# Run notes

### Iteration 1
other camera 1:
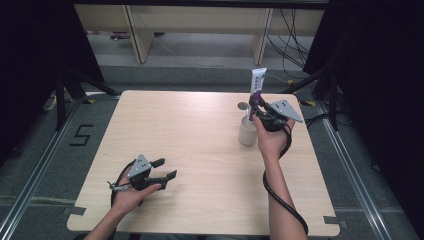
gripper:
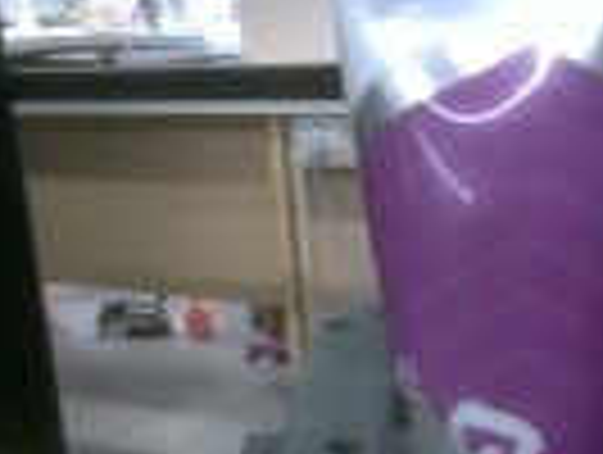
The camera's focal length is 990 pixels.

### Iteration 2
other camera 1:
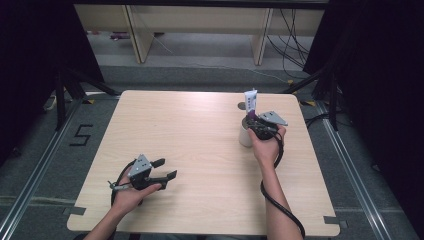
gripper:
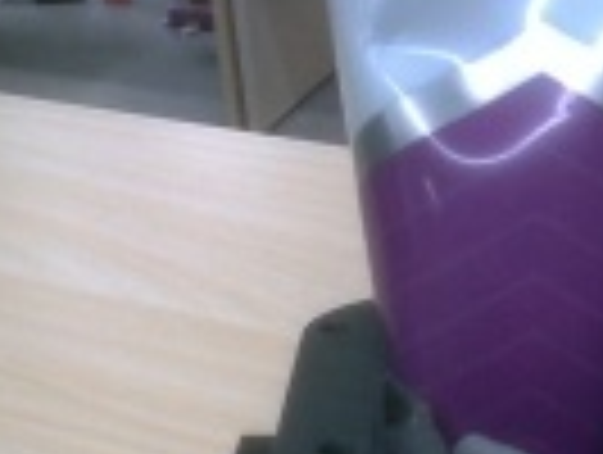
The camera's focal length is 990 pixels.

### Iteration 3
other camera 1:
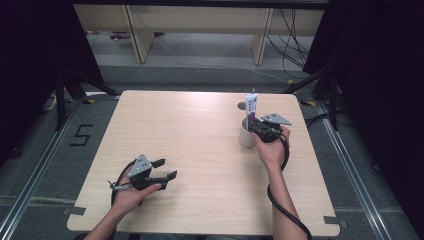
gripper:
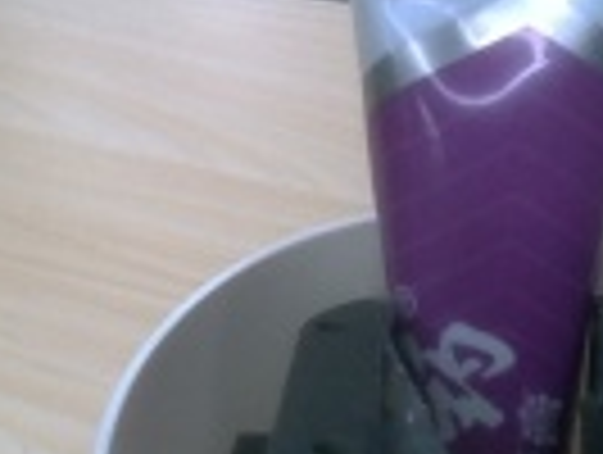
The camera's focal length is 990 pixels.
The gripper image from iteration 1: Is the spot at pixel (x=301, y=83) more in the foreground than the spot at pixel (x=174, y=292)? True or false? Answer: True.
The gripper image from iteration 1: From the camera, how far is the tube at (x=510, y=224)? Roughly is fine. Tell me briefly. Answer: Estimated at 8 centimetres.
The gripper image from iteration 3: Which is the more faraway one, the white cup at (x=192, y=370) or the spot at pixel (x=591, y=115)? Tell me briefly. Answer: The white cup at (x=192, y=370) is more distant.
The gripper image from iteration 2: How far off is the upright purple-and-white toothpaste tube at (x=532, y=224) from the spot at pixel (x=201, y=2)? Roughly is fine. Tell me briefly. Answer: 237 centimetres or so.
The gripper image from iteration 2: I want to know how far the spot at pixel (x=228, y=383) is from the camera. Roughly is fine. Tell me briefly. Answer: I'd estimate 28 centimetres.
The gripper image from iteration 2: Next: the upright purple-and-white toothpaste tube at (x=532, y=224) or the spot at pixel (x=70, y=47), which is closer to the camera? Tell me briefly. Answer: The upright purple-and-white toothpaste tube at (x=532, y=224) is the nearer one.
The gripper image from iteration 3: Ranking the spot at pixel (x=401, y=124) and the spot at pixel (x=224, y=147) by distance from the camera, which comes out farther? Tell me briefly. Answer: The spot at pixel (x=224, y=147), I'd say.
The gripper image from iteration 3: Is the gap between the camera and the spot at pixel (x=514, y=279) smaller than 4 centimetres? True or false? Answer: False.
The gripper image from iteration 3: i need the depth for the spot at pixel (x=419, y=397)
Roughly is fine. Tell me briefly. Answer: 9 centimetres from the camera.
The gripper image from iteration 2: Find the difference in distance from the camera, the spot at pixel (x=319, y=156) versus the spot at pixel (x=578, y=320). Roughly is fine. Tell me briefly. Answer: 31 centimetres more distance.
